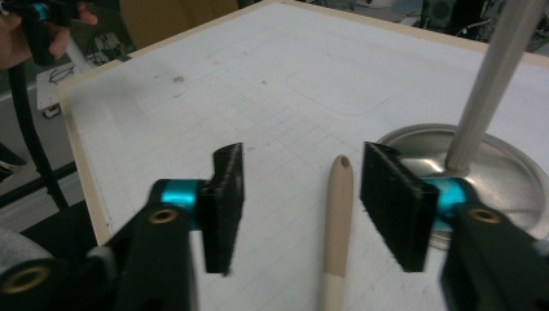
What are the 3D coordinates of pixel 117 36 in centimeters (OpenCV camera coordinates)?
(-119.7, -90.0, 212.8)

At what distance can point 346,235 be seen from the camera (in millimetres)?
214

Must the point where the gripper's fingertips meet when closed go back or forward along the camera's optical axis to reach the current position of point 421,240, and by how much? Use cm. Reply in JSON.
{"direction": "back", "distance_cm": 4.0}

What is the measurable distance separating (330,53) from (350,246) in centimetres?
33.2

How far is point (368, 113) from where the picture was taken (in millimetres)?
331

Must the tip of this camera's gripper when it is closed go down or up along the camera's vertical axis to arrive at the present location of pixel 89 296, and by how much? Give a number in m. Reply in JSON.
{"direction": "down", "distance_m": 0.022}

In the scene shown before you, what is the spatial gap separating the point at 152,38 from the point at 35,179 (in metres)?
1.042

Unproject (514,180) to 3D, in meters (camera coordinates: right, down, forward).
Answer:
(0.195, 0.021, 0.226)

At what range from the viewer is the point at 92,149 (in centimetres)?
36.9

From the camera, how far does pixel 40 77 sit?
2072 mm

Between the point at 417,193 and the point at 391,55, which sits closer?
the point at 417,193

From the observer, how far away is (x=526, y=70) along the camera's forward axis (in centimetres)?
34.2

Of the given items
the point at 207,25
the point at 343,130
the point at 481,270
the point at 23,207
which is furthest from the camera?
the point at 23,207

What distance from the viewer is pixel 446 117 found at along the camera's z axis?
305mm

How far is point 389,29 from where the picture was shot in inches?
19.12

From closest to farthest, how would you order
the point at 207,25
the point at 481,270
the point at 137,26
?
the point at 481,270
the point at 207,25
the point at 137,26

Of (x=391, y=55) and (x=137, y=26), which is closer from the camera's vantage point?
(x=391, y=55)

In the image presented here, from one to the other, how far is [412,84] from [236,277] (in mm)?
310

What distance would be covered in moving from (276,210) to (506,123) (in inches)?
9.87

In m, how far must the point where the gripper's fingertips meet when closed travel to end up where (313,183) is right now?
0.161

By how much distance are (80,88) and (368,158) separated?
1.918ft

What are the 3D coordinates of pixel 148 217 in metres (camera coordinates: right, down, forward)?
(-0.030, 0.015, 0.067)

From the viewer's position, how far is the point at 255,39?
546mm

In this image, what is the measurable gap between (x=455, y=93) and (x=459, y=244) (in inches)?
13.08

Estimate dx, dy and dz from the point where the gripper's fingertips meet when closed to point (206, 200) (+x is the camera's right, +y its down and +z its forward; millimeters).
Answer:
(-27, 5, -39)

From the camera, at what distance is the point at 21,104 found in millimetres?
429

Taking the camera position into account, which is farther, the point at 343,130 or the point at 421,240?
the point at 343,130
